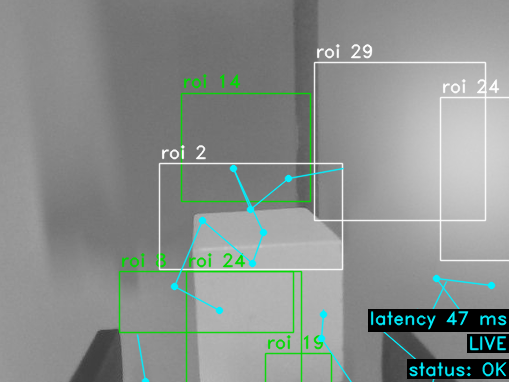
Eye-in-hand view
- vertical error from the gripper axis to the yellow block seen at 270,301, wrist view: Up by 2 centimeters
